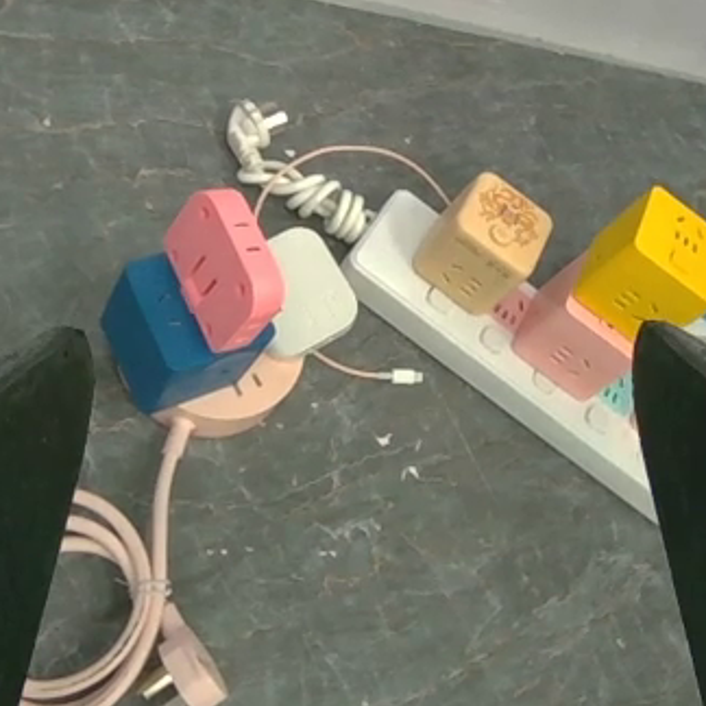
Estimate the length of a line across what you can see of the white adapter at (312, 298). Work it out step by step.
True size ≈ 6.7 cm
Edge pixels: (312, 229), (312, 349)
Size in pixels = 349 - 229 = 120 px
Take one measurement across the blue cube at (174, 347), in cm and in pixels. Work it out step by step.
True size ≈ 7.4 cm
Edge pixels: (107, 302), (232, 385)
Size in pixels = √((232 - 107)² + (385 - 302)²) = 150 px
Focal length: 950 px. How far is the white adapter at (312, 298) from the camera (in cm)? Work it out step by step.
Depth = focal length · true size / size in pixels = 950 · 6.7 / 120 = 53.0 cm
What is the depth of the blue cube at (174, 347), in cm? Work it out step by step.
Depth = focal length · true size / size in pixels = 950 · 7.4 / 150 = 46.9 cm
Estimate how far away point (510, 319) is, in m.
0.60
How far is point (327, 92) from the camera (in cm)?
68.2
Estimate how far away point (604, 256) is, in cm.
54.1
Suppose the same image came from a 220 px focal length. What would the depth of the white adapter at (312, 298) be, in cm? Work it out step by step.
Depth = focal length · true size / size in pixels = 220 · 6.7 / 120 = 12.3 cm
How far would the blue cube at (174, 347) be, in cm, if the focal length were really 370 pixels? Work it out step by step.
Depth = focal length · true size / size in pixels = 370 · 7.4 / 150 = 18.3 cm
